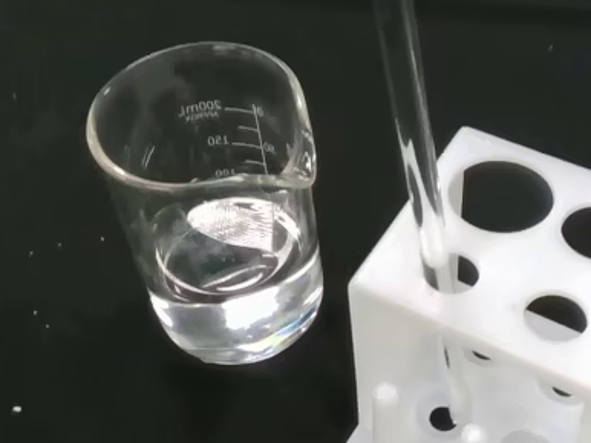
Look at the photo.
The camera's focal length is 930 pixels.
Which of the spot at (107, 364) or the spot at (42, 147) is the shorter distance from the camera?
Looking at the spot at (107, 364) and the spot at (42, 147), what sits nearer the lens is the spot at (107, 364).
Let me know the depth of the spot at (25, 117). (Unit: inches) No need to be exact.
The scene depth at the spot at (25, 117) is 18 in.
At what distance from the camera does the spot at (62, 344) appear? (Unit: inches) No need to be exact.
The camera is separated from the spot at (62, 344) by 14 in.
From this vantage point, how far off is the spot at (262, 203)? (Unit: inches) No need to be exact.
The distance between the lens and the spot at (262, 203) is 11 in.
